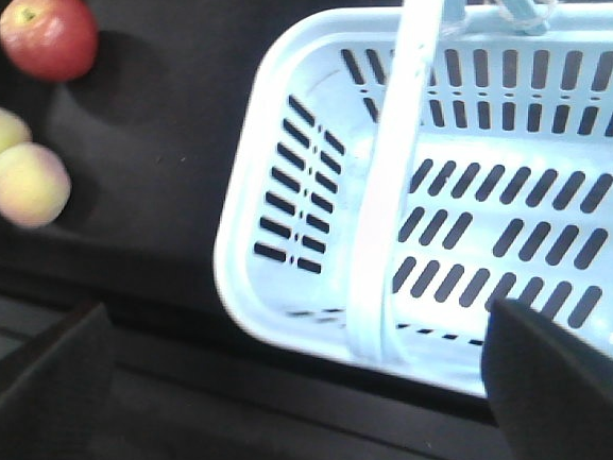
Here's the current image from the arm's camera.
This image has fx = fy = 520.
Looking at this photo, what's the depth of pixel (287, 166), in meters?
0.345 meters

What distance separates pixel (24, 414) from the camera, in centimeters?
8.2 centimeters

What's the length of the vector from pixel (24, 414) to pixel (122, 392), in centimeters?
37.4 centimeters

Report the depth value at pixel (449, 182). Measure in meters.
0.411 meters

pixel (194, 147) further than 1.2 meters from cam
no

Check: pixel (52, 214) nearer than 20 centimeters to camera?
no

